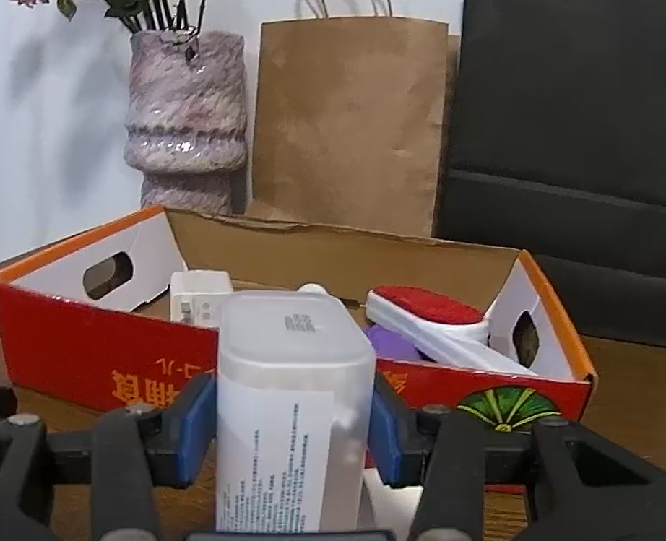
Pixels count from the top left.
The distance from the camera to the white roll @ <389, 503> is 7.2 inches.
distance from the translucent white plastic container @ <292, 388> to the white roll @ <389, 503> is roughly 3.8 inches
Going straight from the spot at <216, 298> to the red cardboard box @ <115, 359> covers 5.5 inches.
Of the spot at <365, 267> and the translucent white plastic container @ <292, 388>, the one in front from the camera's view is the translucent white plastic container @ <292, 388>.
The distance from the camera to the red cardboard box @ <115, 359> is 10.3 inches.
